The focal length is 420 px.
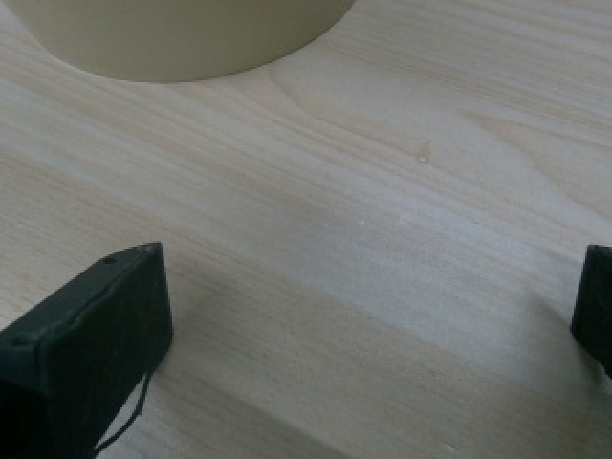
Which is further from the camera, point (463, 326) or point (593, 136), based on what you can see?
point (593, 136)

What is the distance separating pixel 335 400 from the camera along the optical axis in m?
0.090

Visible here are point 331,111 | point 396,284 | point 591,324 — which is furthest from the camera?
point 331,111

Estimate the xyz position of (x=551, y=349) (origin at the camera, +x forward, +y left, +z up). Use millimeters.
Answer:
(92, -57, -28)

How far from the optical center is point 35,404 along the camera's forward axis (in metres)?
0.055

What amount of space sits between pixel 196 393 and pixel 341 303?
3.8cm

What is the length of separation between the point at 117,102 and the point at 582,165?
0.463ft

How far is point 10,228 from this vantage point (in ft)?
0.378

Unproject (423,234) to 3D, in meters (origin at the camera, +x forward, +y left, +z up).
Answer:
(0.107, -0.031, -0.001)

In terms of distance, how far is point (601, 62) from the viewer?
0.131 m

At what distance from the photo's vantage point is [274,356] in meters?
0.095

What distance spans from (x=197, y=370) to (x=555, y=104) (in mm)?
127

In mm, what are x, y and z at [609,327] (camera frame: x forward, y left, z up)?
(72, -56, -18)

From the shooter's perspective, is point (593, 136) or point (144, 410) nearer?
point (144, 410)

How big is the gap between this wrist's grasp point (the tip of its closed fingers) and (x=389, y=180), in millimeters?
22

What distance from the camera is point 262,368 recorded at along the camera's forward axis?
0.094m

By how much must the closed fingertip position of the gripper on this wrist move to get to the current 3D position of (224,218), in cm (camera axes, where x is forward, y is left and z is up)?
(0.1, 3.7, 0.9)

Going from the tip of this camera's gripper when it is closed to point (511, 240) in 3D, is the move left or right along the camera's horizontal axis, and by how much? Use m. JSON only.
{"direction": "right", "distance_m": 0.037}

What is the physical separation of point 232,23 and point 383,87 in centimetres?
4.9

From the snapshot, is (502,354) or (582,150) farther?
(582,150)

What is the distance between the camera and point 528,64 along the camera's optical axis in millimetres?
132

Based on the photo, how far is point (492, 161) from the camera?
116 millimetres

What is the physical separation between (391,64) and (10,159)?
0.391 ft

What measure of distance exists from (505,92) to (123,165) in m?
0.118

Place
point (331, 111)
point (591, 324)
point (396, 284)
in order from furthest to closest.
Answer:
point (331, 111)
point (396, 284)
point (591, 324)

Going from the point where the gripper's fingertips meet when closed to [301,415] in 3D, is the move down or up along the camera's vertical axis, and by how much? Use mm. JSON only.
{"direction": "down", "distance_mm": 34}

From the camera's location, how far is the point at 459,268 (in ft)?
0.334
